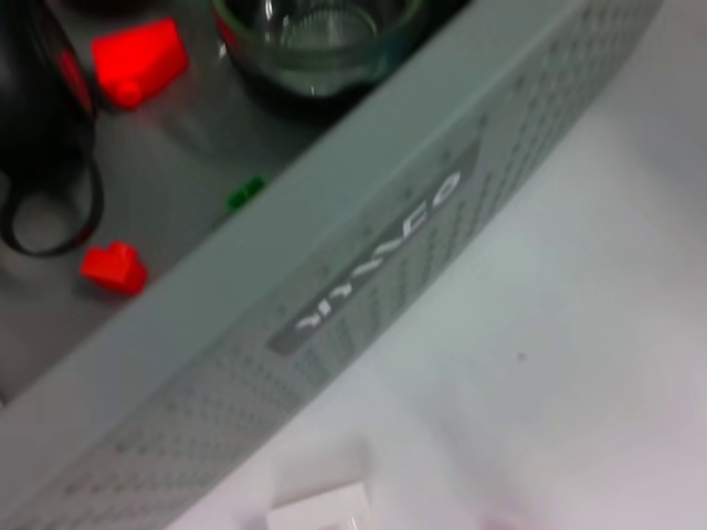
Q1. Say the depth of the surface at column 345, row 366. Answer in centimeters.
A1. 20.8 cm

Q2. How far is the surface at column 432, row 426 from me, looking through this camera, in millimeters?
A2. 223 mm

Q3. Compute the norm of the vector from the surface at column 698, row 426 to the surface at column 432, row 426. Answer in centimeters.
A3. 8.5 cm

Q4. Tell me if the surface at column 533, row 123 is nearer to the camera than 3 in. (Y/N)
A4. N

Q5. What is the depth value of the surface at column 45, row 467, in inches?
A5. 2.9 in

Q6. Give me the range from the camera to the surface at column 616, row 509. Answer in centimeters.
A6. 21.3 cm

